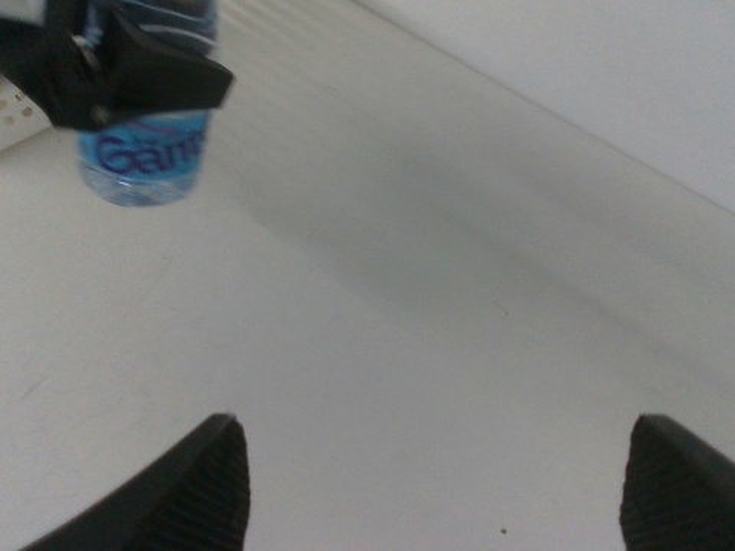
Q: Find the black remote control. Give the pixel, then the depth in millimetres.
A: This photo doesn't show any black remote control.
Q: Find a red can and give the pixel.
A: I can't see the red can here.
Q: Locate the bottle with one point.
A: [146, 153]
